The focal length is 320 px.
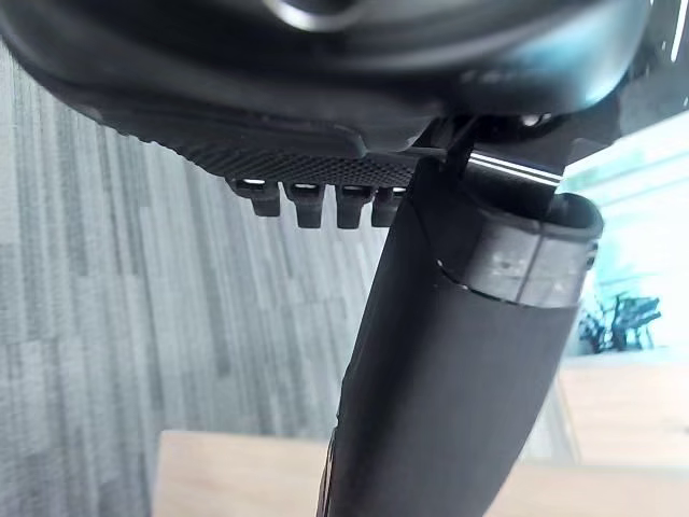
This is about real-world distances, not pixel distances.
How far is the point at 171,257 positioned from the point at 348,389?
71.6cm

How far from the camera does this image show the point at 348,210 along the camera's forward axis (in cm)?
15.0

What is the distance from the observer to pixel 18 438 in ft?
1.432

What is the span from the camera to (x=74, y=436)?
0.483 meters

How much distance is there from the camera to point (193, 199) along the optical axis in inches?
28.93

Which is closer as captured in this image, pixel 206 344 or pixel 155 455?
pixel 155 455

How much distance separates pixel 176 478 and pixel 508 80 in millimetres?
587

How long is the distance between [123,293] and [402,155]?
66.7 centimetres

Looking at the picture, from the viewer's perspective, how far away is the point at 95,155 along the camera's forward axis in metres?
0.604

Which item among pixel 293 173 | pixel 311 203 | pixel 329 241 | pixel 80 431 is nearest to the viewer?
pixel 293 173

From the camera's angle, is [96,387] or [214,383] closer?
[96,387]

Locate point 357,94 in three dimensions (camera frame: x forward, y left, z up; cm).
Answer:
(4.1, 0.0, 2.3)

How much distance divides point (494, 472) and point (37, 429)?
25.69 inches

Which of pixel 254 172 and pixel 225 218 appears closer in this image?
pixel 254 172

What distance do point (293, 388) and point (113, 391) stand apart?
0.383 m

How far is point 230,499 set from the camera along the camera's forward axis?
36.4 cm

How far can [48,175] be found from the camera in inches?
21.35

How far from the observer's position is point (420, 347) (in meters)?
0.048

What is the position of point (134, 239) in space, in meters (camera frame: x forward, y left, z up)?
(0.619, 0.427, 0.067)

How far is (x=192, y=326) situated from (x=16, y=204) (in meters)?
0.337

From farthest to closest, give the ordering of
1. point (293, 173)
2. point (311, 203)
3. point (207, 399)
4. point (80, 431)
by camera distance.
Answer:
point (207, 399)
point (80, 431)
point (311, 203)
point (293, 173)

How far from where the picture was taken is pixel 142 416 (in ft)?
1.827

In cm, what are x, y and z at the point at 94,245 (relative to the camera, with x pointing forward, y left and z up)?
(56.7, 46.2, 5.2)
